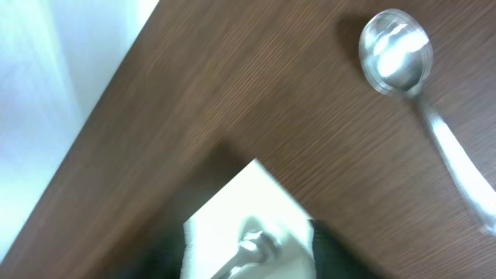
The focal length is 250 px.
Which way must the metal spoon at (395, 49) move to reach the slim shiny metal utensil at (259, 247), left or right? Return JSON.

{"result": "left"}

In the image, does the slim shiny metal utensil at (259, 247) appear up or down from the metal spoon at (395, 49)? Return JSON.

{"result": "down"}

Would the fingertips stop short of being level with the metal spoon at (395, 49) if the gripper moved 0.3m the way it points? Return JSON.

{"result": false}

